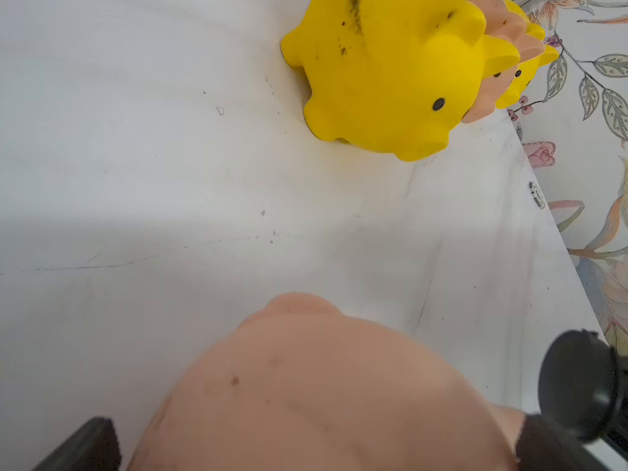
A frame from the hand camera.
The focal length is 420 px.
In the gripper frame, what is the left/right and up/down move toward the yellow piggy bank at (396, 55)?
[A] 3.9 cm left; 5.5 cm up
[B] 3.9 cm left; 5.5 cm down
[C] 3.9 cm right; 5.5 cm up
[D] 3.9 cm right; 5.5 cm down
C
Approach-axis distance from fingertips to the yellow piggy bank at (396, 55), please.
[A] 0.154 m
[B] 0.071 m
A
